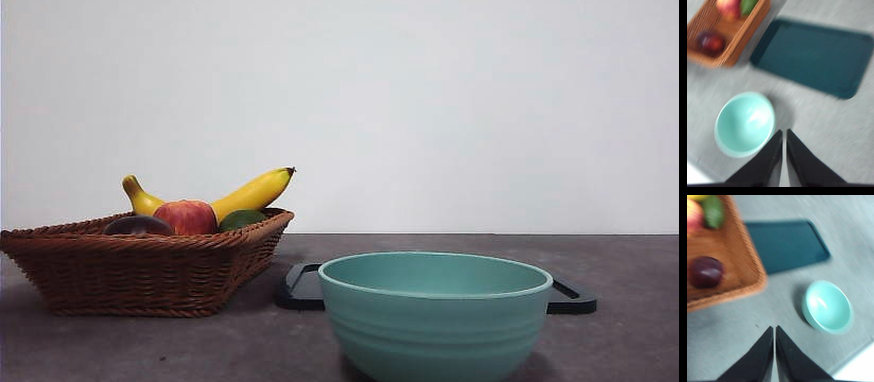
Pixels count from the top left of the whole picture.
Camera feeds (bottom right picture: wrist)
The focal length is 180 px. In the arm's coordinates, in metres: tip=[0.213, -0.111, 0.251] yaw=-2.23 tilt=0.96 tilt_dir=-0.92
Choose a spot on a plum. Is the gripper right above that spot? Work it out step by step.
Plum: at (706, 271)
Going straight down, the gripper lands at: (729, 372)
Gap right in the picture ≈ -0.068 m
Gap up in the picture ≈ 0.145 m
Picture right, in the arm's axes = (cos(yaw), sin(yaw)) = (cos(-2.23), sin(-2.23)) = (-0.612, -0.790)
Picture up, in the arm's axes = (-sin(yaw), cos(yaw)) = (0.790, -0.612)
Move = gap right * picture right + gap up * picture up = -0.068 * (-0.612, -0.790) + 0.145 * (0.790, -0.612) = (0.156, -0.035) m
Target = tip + move = (0.213, -0.111) + (0.156, -0.035) = (0.369, -0.146) m
Distance to move = sqrt(0.156^2 + (-0.035)^2) = 0.160 m
Lined up (within 0.02 m)? 0.160 >= 0.02, so no
